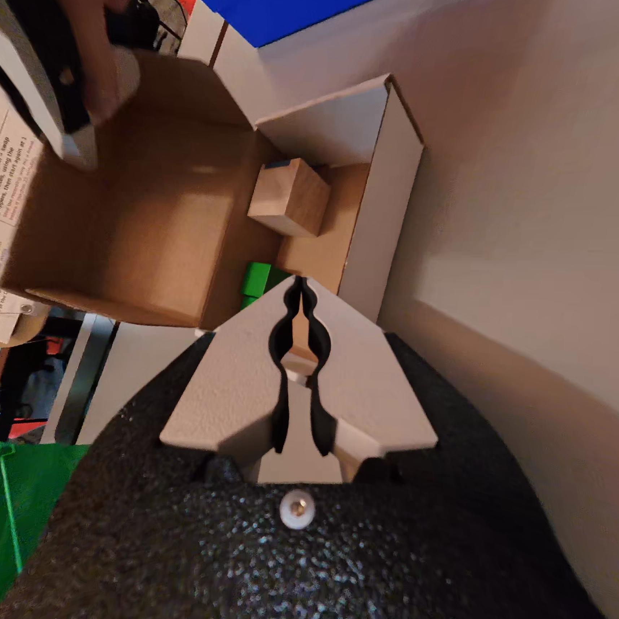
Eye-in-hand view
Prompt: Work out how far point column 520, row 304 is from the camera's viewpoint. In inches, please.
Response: ~5.4 inches

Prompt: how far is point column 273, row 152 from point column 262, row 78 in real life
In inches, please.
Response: ~6.5 inches

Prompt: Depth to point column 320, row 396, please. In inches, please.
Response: ~2.9 inches

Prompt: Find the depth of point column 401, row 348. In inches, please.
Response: ~3.6 inches

